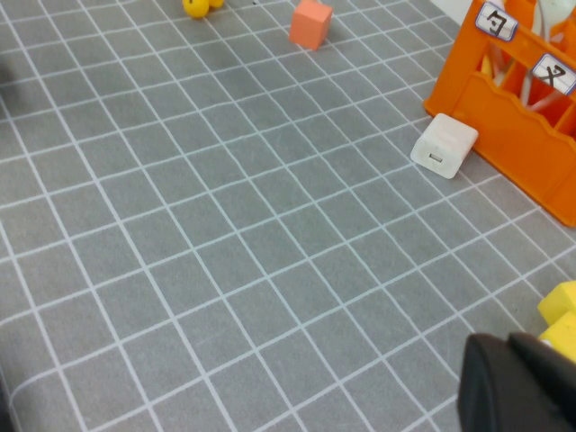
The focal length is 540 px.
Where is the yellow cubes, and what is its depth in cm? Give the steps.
Position in the image: (562, 306)
Endpoints: (554, 289), (565, 313)
Span in the image = √((565 − 554)² + (313 − 289)²) = 26 px
Real span ≈ 2.0 cm
Distance = focal length × real span / span in the image = 540 × 2.0 / 26 = 41.5 cm
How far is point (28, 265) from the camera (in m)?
0.406
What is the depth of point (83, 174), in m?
0.466
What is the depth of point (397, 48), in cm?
65.9
